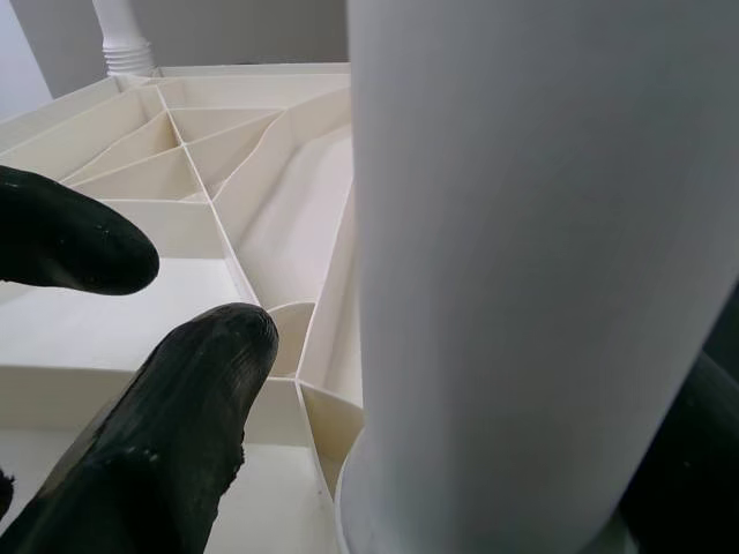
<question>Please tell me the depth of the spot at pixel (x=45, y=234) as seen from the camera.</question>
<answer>106 mm</answer>
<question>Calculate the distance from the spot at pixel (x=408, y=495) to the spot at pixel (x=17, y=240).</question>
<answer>106 mm</answer>
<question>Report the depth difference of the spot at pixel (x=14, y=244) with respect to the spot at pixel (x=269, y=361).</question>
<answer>23 mm</answer>
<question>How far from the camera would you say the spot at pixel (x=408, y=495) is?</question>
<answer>61 mm</answer>
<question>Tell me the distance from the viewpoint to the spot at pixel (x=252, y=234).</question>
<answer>286 mm</answer>
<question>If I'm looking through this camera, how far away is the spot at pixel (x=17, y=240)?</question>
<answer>108 mm</answer>
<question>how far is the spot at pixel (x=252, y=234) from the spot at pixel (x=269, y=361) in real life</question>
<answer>212 mm</answer>
